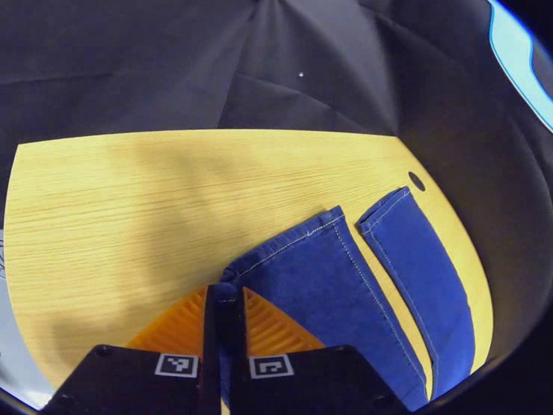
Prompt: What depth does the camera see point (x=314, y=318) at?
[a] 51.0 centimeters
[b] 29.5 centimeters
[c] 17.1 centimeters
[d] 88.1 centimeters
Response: [c] 17.1 centimeters

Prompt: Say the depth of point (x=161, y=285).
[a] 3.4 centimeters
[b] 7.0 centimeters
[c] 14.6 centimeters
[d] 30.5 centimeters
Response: [c] 14.6 centimeters

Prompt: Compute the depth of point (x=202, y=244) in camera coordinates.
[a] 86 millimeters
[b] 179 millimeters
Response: [b] 179 millimeters

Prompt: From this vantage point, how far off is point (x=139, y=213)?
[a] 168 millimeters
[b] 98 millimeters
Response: [a] 168 millimeters

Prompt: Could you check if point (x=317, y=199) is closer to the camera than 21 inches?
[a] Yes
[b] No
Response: [a] Yes

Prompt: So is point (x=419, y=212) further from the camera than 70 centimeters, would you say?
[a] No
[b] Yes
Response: [a] No

